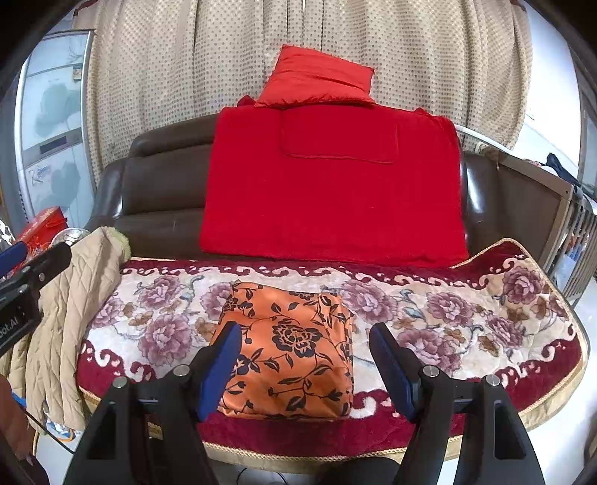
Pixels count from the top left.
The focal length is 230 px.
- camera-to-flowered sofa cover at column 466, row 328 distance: 15.8 inches.
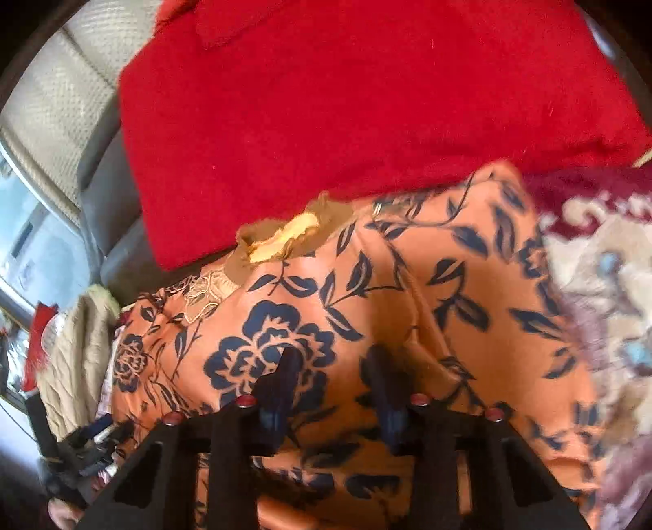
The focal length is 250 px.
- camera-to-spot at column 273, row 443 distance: 2.6 inches.
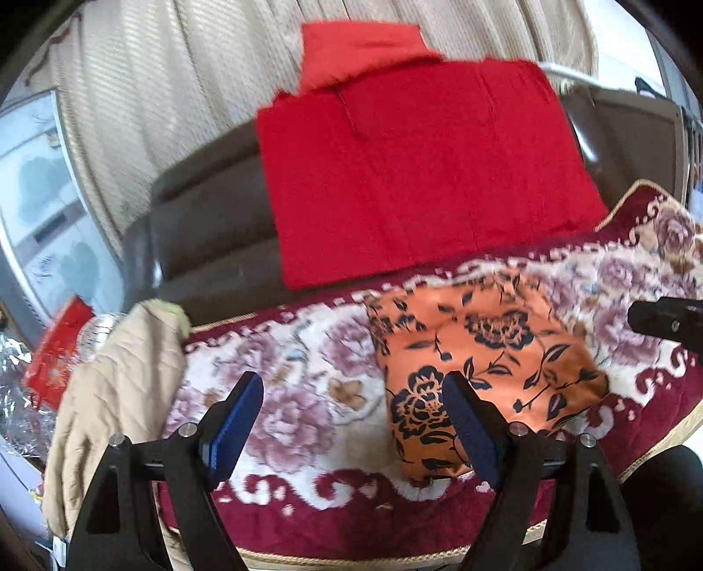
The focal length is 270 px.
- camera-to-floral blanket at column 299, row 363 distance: 15.6 inches.
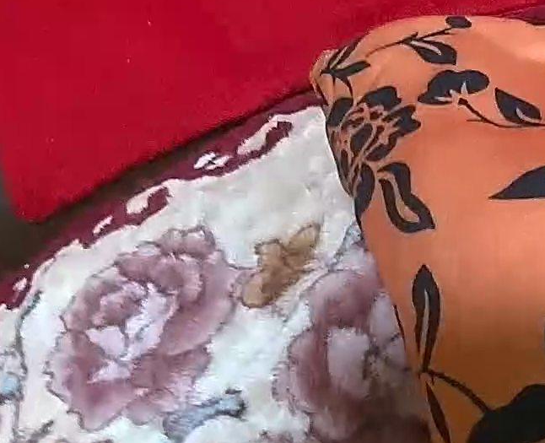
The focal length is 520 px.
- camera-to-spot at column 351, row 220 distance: 10.0 inches.
